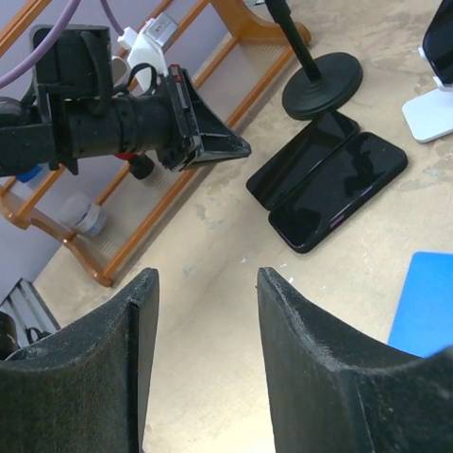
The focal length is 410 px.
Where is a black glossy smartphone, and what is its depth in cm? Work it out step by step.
Pixel: (326, 134)
Opposite edges: (255, 197), (346, 116)
Span in pixels = √((346 − 255)² + (197 − 116)²) = 122 px
True span ≈ 14.5 cm
Depth = focal length × true span ÷ span in pixels = 410 × 14.5 ÷ 122 = 48.7 cm
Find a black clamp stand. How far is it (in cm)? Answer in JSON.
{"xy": [323, 85], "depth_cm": 53.4}
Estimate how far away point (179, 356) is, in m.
0.46
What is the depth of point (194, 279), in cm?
50.9
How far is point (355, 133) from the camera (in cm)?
46.9
